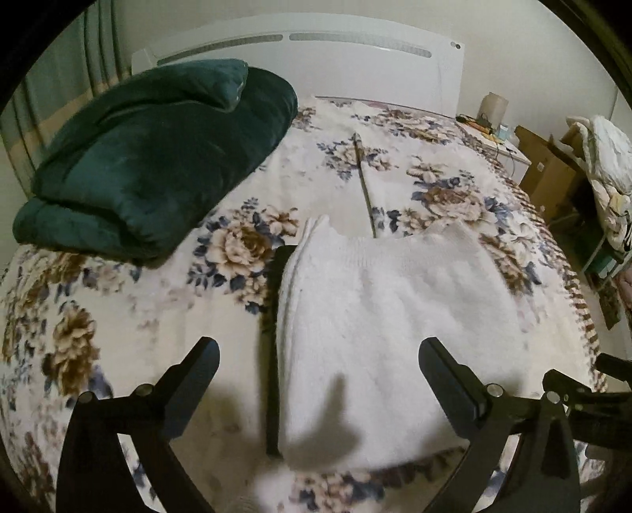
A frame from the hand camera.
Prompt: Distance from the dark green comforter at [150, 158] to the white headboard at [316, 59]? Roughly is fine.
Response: 926 millimetres

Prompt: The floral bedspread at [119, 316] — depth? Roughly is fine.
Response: 250 millimetres

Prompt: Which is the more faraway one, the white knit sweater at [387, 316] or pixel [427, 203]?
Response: Pixel [427, 203]

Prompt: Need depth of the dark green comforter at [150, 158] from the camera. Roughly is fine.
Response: 277 millimetres

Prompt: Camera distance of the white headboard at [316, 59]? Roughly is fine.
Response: 771 millimetres

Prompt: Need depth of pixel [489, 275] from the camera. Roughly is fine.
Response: 206 millimetres

